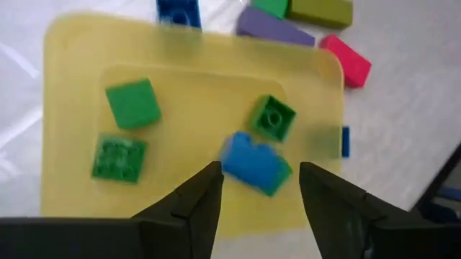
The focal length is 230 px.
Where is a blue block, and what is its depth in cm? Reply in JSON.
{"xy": [178, 11], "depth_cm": 17.7}
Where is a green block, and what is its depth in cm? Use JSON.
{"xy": [272, 117], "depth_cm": 20.8}
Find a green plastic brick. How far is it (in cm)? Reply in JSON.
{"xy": [135, 108], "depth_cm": 15.8}
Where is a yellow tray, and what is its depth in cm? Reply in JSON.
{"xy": [210, 71], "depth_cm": 20.8}
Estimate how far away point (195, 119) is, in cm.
20.4
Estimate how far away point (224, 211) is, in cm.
21.6
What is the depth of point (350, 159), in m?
0.264
